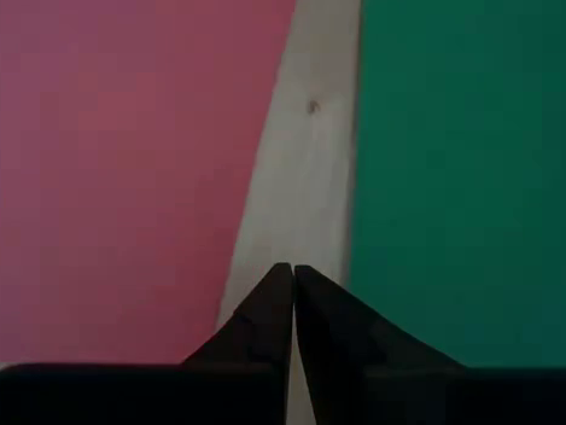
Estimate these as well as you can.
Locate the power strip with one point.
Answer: No power strip in this image
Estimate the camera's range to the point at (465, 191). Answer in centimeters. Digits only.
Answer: 13.1
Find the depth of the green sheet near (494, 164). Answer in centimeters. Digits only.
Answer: 13.4
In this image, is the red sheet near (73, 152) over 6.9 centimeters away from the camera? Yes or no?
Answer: Yes
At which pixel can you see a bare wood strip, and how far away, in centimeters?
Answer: (307, 139), 13.2 centimeters
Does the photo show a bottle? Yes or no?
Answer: No
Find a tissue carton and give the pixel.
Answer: No tissue carton in this image
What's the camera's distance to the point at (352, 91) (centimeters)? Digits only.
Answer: 13.7
